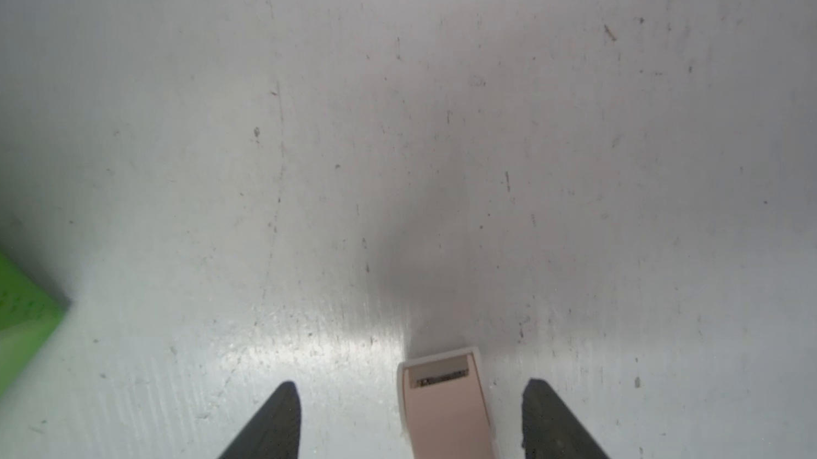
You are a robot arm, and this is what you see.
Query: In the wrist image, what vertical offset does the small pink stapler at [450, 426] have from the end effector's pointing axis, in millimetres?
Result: 22 mm down.
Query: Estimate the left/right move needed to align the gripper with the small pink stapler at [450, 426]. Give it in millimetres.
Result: 13 mm right.
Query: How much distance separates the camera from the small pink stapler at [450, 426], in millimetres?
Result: 111 mm.
